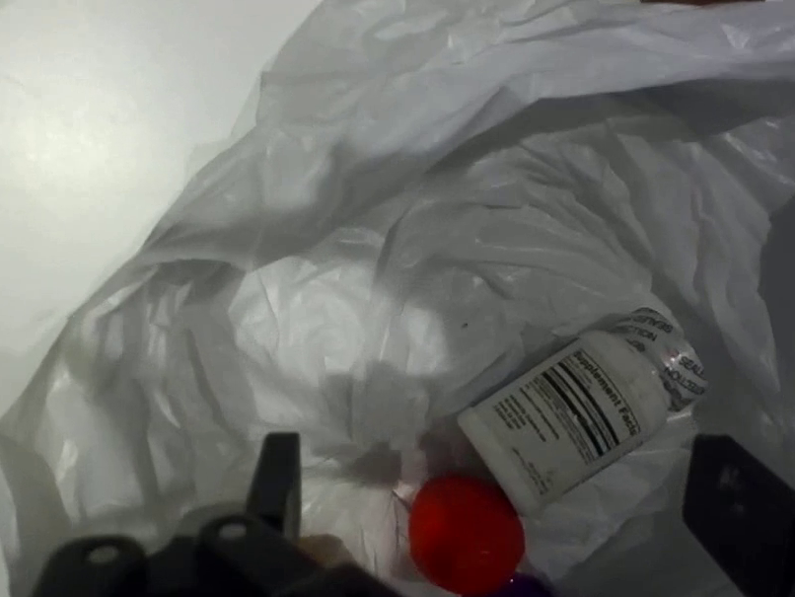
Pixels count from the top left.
> I need to know whether the bottle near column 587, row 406 is too wide for fingers that open to 3 centimetres. Is it?
yes
> Where the red ball near column 464, row 519 currently is, that's where the bottle near column 587, row 406 should go; what's the move in the camera's left/right, up/down and forward/back directions? Round it.
4 centimetres to the left / 4 centimetres down / 1 centimetre forward
> Does the red ball exceed the width that fits between gripper fingers opened to 7.5 centimetres?
no
